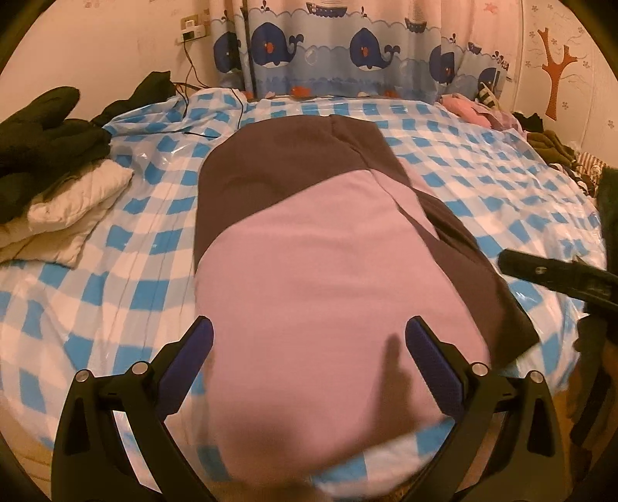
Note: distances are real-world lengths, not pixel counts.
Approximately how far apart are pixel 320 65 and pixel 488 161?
0.830 metres

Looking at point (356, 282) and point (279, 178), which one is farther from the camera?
point (279, 178)

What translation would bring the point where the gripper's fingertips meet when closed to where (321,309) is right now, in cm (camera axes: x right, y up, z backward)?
(0.8, 0.2, -0.2)

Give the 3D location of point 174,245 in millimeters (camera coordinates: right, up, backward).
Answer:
(-225, 10, -358)

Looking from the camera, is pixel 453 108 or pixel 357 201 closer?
pixel 357 201

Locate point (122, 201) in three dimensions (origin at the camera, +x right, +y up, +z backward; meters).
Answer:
(-0.412, 0.111, -0.404)

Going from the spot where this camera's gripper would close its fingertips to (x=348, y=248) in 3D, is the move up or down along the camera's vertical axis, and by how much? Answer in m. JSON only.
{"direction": "up", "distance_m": 0.036}

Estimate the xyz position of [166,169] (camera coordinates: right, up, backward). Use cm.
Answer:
(-36.8, 21.4, -51.6)

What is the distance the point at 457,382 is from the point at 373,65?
1.303 metres

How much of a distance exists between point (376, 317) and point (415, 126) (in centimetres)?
83.2

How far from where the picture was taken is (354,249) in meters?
0.148

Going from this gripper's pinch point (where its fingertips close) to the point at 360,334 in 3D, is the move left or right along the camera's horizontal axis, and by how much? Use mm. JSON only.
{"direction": "right", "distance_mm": 29}

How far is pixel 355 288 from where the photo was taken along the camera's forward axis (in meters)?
0.135

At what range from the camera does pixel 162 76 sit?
1.678 ft

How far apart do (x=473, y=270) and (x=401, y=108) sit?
2.864 ft

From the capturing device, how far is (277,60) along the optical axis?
826 millimetres

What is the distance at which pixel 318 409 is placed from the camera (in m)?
0.104

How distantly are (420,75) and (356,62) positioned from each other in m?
0.335

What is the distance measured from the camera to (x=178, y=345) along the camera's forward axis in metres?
0.079

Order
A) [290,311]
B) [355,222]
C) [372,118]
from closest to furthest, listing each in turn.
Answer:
[290,311], [355,222], [372,118]

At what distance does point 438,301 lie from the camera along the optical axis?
122 millimetres

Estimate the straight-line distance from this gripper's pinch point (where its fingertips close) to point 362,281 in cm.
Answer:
3.7

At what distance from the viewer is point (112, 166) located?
37.9cm

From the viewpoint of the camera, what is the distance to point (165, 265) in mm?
325

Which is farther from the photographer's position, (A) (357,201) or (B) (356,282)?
(A) (357,201)

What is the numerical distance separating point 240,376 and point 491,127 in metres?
1.341

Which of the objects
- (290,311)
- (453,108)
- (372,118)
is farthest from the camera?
(453,108)
